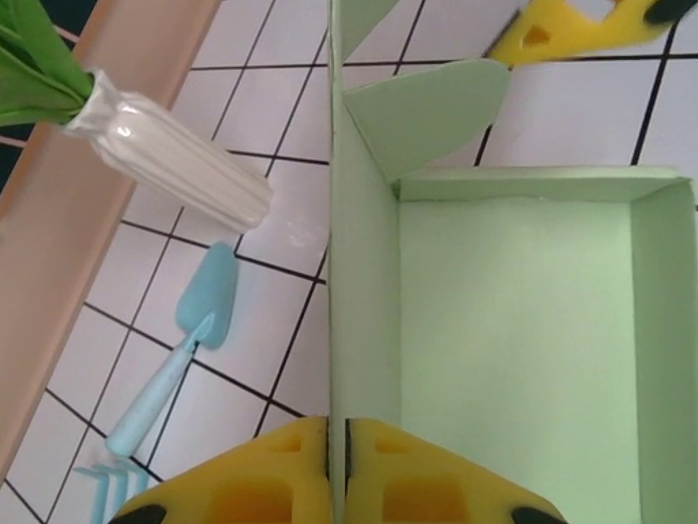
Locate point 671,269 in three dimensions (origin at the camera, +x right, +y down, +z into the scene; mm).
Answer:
(119, 3, 201)

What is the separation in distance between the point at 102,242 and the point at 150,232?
0.081m

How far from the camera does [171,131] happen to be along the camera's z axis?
38.8 centimetres

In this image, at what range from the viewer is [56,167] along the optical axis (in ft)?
1.877

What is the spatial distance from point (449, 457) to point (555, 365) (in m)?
0.165

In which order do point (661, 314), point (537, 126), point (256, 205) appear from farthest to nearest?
point (256, 205) → point (537, 126) → point (661, 314)

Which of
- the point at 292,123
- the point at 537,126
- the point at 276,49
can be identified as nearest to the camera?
the point at 537,126

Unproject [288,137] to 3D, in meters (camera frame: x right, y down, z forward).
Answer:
(-0.057, -0.117, 0.503)

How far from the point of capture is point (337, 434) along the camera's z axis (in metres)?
0.070

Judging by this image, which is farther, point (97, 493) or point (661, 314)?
point (97, 493)

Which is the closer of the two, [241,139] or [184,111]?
[241,139]

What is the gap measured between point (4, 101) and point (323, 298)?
247mm

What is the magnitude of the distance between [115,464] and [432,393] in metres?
0.371

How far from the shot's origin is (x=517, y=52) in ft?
0.406

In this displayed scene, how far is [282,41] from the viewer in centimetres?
55.6

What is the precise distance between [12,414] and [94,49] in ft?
1.353

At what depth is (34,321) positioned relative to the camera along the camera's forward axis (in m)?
0.585

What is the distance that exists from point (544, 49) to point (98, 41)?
23.43 inches

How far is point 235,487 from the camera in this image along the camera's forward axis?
0.230 feet

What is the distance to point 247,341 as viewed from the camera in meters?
0.447

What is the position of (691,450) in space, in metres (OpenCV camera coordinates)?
(0.120, 0.066, 0.193)

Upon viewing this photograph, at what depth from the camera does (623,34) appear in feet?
0.364
